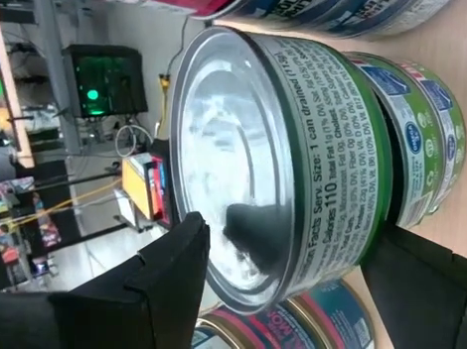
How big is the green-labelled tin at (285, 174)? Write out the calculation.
Real size ~ 7.7 cm
Endpoints: (222, 26), (331, 280)
Size in pixels = sqrt((331 - 222)**2 + (280 - 26)**2) = 276 px
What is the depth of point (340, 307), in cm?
18.4
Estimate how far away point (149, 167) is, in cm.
178.8
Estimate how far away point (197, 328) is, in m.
0.156
